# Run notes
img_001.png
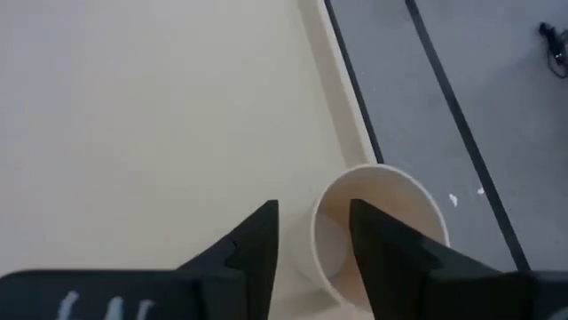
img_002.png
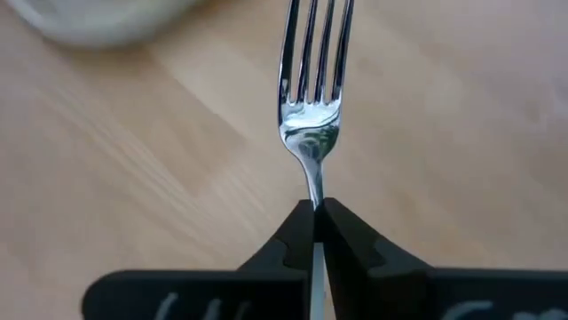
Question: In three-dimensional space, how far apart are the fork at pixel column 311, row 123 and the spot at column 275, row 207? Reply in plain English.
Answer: It comes to 7.0 cm.

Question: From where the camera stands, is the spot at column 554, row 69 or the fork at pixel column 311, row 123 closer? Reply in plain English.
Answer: The fork at pixel column 311, row 123 is nearer.

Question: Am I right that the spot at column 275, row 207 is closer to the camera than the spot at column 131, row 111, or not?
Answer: Yes.

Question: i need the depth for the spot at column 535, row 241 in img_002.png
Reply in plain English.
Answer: Maybe 15.7 cm.

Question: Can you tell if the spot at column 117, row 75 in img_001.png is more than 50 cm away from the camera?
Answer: No.

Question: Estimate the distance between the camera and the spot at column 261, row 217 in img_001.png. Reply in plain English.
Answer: The camera is 8.7 cm from the spot at column 261, row 217 in img_001.png.

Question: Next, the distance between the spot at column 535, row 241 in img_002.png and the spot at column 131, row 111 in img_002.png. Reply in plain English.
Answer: Just about 25.5 cm.

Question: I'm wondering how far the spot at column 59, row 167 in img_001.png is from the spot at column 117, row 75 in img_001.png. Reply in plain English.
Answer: Somewhere around 8.7 cm.

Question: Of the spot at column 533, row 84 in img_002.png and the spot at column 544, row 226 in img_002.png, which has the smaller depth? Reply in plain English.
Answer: The spot at column 544, row 226 in img_002.png is the nearer one.

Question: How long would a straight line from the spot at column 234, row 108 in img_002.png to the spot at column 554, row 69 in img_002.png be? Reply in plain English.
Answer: I'd say 22.2 cm.

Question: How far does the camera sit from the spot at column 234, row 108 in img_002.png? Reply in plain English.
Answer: Roughly 18.9 cm.

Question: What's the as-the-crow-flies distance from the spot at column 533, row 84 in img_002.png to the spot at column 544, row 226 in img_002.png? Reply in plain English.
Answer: Around 9.8 cm, point to point.

